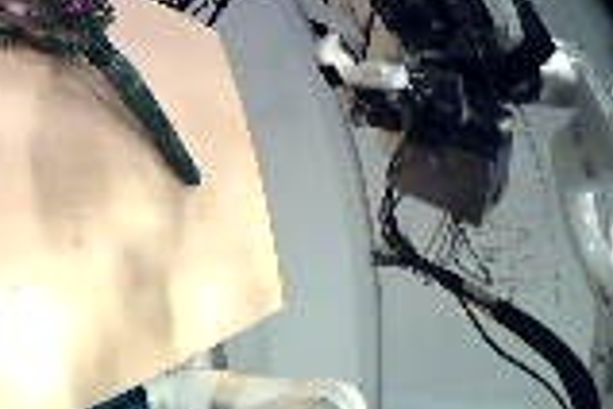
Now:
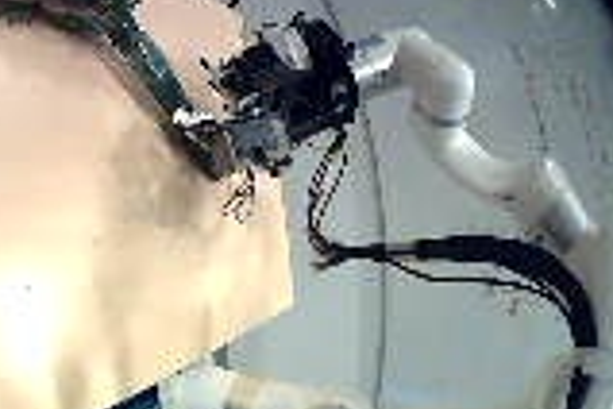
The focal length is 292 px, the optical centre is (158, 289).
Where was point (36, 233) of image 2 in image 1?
[21, 238]
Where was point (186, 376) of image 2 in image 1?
[175, 376]
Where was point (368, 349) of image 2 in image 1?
[365, 351]
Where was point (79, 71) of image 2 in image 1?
[58, 88]
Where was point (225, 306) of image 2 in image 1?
[211, 308]
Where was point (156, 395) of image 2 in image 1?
[143, 395]
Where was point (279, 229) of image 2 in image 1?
[264, 235]
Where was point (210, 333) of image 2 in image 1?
[198, 334]
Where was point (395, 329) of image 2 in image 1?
[391, 329]
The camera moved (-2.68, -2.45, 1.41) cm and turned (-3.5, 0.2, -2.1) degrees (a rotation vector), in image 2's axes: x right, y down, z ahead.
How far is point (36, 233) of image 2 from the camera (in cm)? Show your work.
Same point in image 1: (21, 238)
Lens distortion: too large to triangulate
Depth ~ 30.8 cm
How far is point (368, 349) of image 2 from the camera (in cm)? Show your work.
Same point in image 1: (365, 351)
Lens distortion: too large to triangulate
Depth ~ 97.0 cm
